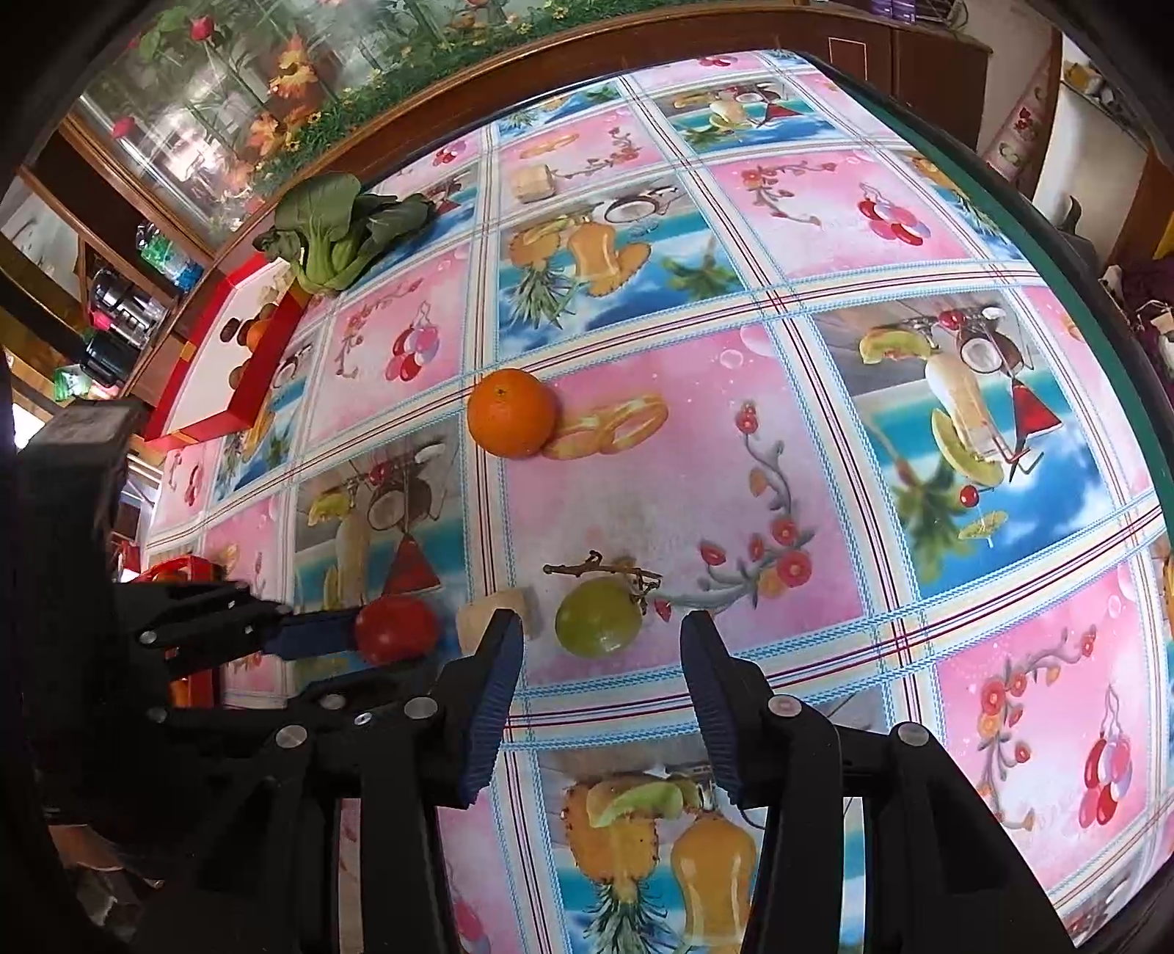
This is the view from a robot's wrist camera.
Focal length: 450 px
the orange at x=511, y=409 span across ... 0.036 meters.
farther one between the orange at x=511, y=409 and the leafy green vegetable at x=328, y=230 ... The leafy green vegetable.
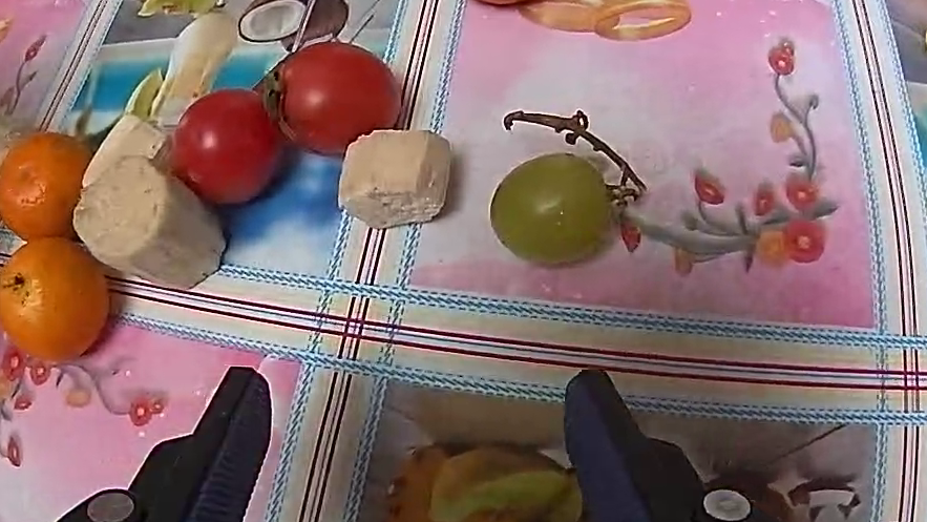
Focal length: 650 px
the green round fruit at x=551, y=209 span across ... 0.028 meters.
farther one between the green round fruit at x=551, y=209 and the tangerine at x=38, y=181 ... The tangerine.
